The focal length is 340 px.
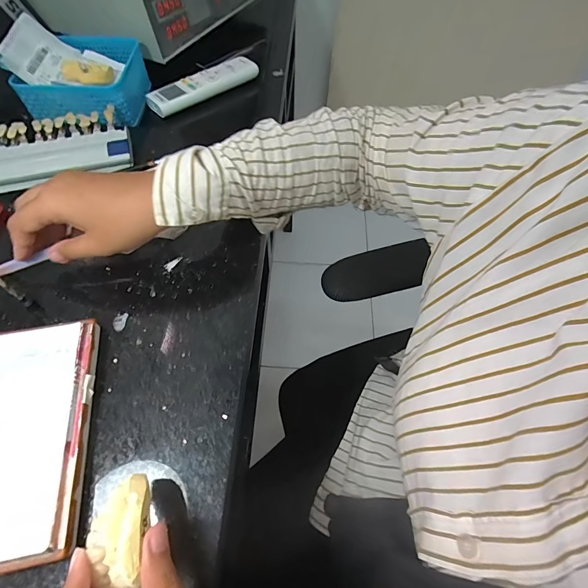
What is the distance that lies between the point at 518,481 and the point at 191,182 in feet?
0.882

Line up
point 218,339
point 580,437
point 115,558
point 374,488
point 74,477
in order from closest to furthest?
point 580,437 < point 115,558 < point 74,477 < point 218,339 < point 374,488

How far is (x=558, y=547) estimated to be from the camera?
15.9 centimetres

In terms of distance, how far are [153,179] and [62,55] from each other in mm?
354

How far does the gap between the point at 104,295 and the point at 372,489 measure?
0.314 meters

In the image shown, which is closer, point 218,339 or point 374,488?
point 218,339

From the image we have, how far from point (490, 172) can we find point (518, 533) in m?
0.189

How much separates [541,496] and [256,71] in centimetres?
59.9

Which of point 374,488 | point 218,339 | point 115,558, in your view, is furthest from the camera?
point 374,488

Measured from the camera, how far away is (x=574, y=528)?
159 millimetres

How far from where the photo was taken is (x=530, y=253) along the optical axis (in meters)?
0.171

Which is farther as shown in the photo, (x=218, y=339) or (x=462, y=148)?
(x=218, y=339)

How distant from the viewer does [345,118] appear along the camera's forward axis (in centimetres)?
30.1

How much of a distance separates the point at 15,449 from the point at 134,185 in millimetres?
191

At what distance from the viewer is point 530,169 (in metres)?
0.174

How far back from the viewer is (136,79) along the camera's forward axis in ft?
1.524

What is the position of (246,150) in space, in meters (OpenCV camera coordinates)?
(-0.038, -0.118, 0.275)

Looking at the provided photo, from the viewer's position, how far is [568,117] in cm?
16.3

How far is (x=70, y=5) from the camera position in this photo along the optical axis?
19.35 inches

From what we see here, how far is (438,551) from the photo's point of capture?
203 mm

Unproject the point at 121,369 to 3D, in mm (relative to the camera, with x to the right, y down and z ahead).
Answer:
(-135, 58, 272)

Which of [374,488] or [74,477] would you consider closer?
[74,477]

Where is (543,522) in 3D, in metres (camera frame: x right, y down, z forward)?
(0.116, 0.106, 0.160)
